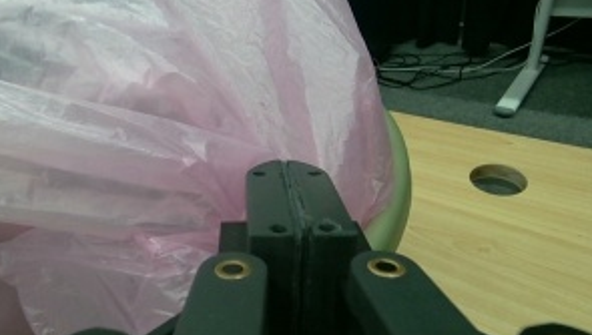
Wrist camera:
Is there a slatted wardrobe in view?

no

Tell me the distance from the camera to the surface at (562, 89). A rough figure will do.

roughly 181 centimetres

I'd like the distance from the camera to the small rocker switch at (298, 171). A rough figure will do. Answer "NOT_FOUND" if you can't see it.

NOT_FOUND

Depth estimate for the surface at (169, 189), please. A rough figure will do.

roughly 12 centimetres

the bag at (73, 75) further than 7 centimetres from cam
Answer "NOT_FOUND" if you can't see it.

yes

